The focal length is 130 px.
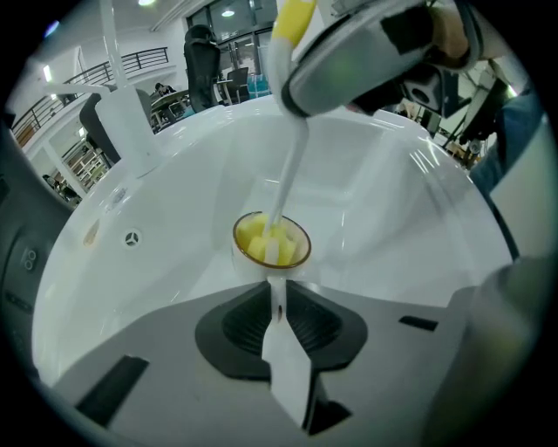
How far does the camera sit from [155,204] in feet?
0.441

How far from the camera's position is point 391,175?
0.522 ft

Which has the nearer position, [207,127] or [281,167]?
[207,127]

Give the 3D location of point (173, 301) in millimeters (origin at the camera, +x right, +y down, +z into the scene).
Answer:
(-158, 127, 151)

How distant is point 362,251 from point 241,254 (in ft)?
0.606

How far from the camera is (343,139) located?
7.89 inches

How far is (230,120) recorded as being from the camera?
220 millimetres

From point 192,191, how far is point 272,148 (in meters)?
0.180

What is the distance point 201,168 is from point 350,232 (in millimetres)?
279

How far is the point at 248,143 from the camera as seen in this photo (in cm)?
25.9

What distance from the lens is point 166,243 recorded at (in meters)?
0.152

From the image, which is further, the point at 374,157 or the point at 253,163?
the point at 253,163

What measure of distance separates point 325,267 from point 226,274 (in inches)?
6.47

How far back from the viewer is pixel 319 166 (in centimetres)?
24.8

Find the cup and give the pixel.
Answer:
(271, 230)

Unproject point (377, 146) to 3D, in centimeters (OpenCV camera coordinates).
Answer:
(17.5, -12.6, 17.7)

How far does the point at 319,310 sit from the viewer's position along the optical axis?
65mm

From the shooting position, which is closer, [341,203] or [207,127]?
[207,127]
